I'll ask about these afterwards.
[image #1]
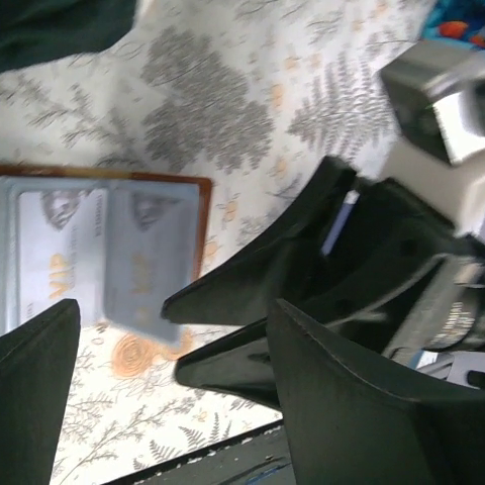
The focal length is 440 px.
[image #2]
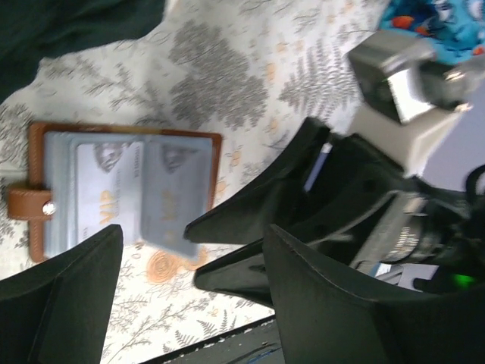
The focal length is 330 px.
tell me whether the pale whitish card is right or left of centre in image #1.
Left.
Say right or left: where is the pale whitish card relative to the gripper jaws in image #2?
Left.
